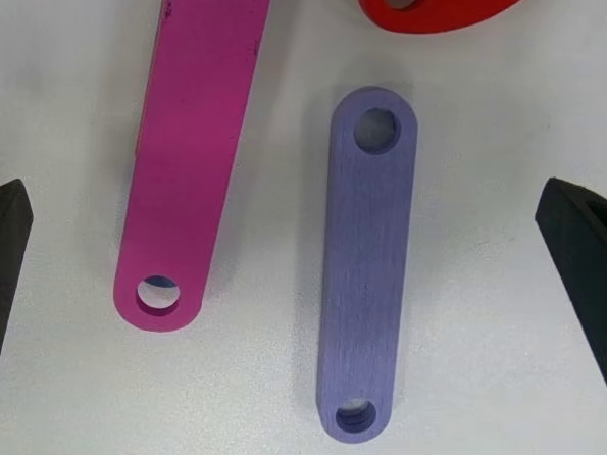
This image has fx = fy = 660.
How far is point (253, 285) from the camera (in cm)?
15.7
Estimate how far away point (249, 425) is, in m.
0.17
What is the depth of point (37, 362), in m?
0.16
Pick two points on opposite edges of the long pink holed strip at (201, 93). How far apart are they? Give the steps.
Actual span: about 2.0 cm
Edge pixels: (149, 82), (246, 103)
Span in pixels = sqrt((246 - 149)^2 + (103 - 82)^2) = 99 px
